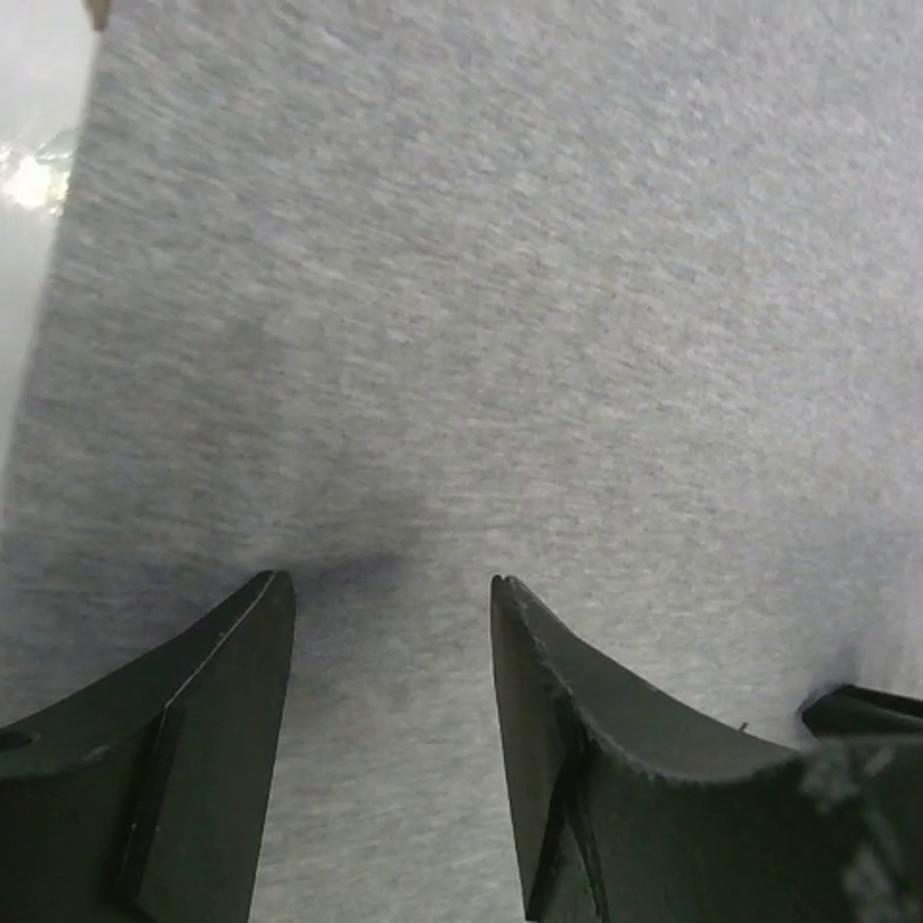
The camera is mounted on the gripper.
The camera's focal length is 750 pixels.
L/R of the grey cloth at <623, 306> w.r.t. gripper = right
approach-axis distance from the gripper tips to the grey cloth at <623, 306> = 3 inches
